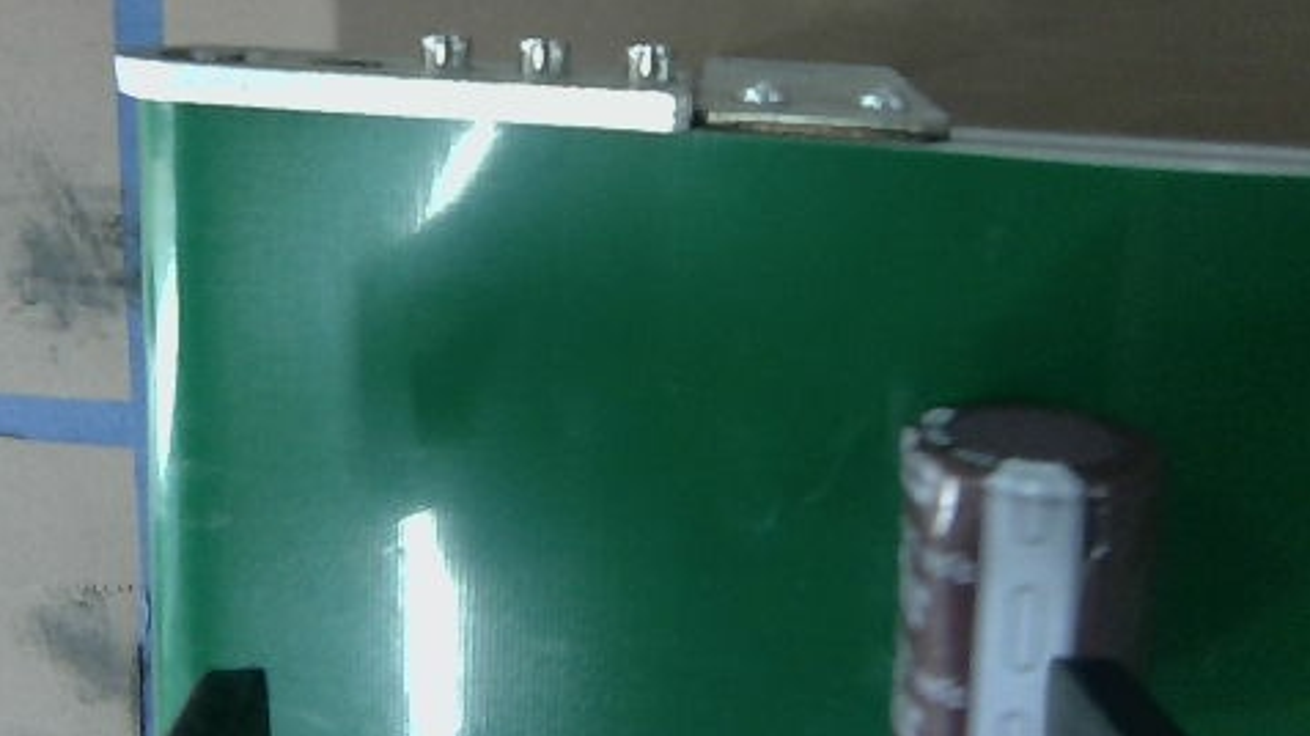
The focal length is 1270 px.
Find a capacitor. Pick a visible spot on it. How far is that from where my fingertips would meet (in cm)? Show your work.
Where the fingertips would meet: pixel (646, 694), depth ≈ 16.0 cm
Capacitor: pixel (1025, 501), depth ≈ 15.5 cm
Ahead = object depth − fingertip depth = 15.5 − 16.0 = -0.5 cm
Right of the fingertips ≈ 4.6 cm
Down from the fingertips ≈ -2.5 cm
Total distance = √(ahead² + right² + down²) = √((-0.5)² + 4.6² + (-2.5)²) = 5.3 cm
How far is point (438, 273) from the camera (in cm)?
17.9
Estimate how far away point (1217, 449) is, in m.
0.172
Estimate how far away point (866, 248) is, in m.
0.171
